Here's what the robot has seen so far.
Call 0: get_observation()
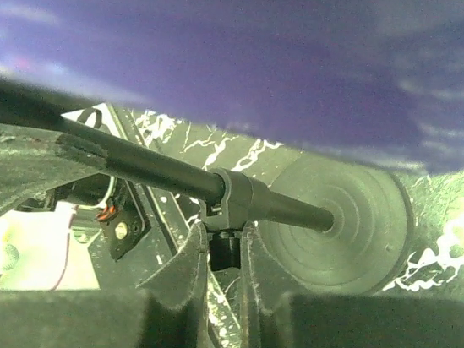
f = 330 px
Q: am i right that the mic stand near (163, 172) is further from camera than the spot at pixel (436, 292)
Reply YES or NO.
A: NO
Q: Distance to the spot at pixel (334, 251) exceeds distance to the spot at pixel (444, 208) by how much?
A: 0.035 meters
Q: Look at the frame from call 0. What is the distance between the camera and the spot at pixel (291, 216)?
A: 0.193 meters
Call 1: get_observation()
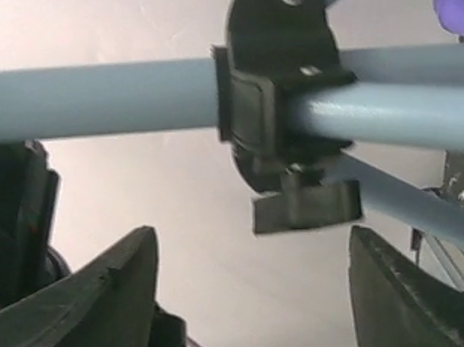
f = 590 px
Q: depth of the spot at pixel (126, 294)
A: 0.113 meters
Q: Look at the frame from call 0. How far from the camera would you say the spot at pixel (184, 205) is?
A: 0.354 meters
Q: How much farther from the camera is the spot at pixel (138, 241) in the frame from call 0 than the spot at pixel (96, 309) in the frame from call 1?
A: 0.294 meters
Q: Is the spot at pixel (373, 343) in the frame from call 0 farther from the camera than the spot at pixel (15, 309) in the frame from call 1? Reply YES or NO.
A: NO
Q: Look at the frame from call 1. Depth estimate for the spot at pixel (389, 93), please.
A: 0.131 meters
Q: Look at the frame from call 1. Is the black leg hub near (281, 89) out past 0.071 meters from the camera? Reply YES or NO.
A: YES
